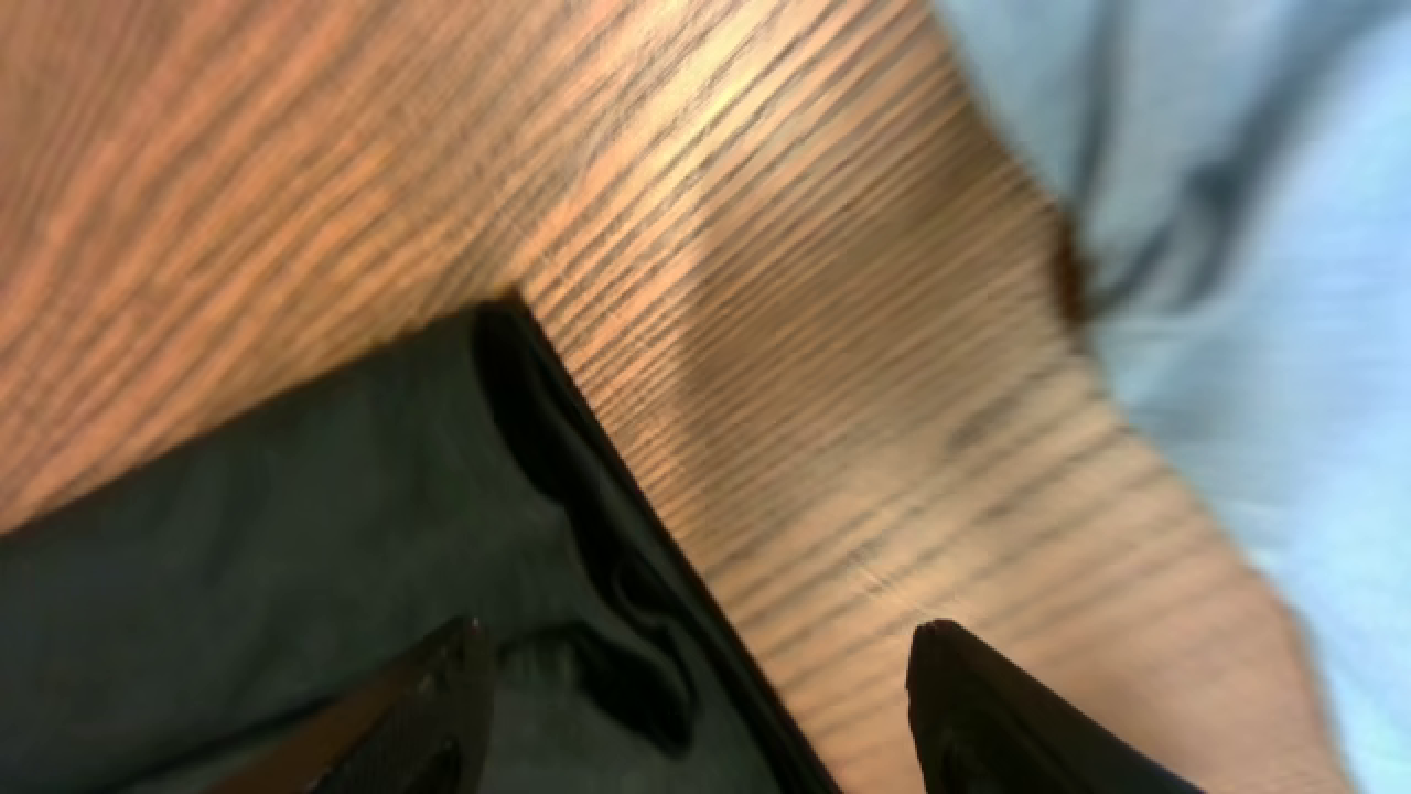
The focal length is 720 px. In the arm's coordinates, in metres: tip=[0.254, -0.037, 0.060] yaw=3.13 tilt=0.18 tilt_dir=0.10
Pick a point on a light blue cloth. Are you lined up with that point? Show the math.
Light blue cloth: pixel (1202, 117)
Where the gripper would land: (756, 421)
Offset right in the image ≈ 0.066 m
Offset up in the image ≈ 0.065 m
Image right, in the arm's axes = (cos(yaw), sin(yaw)) = (cos(3.13), sin(3.13)) = (-1.000, 0.012)
Image up, in the arm's axes = (-sin(yaw), cos(yaw)) = (-0.012, -1.000)
Move = offset right * image right + offset up * image up = 0.066 * (-1.000, 0.012) + 0.065 * (-0.012, -1.000) = (-0.067, -0.064) m
Target = tip + move = (0.254, -0.037) + (-0.067, -0.064) = (0.187, -0.101) m
Distance to move = sqrt((-0.067)^2 + (-0.064)^2) = 0.093 m
Lined up (within 0.02 m)? 0.093 >= 0.02, so no
